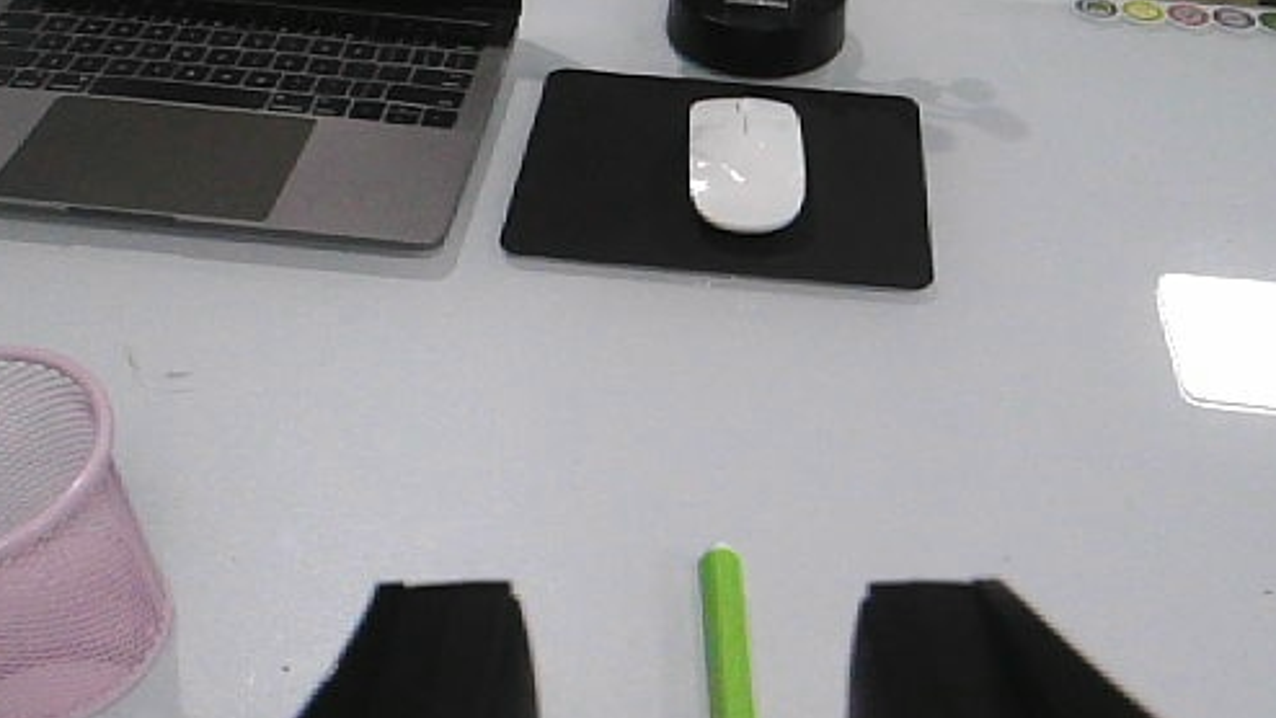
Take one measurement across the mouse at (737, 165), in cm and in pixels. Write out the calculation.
Real size ≈ 5.6 cm
Endpoints: (690, 165), (804, 165)
Apparent size = 804 - 690 = 114 px
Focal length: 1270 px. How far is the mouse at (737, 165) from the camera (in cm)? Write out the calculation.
Depth = focal length * real size / apparent size = 1270 * 5.6 / 114 = 62.4 cm
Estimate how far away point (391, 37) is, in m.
0.724
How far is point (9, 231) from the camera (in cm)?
60.3
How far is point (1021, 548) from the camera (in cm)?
49.3
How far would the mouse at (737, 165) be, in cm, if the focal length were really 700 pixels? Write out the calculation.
Depth = focal length * real size / apparent size = 700 * 5.6 / 114 = 34.4 cm
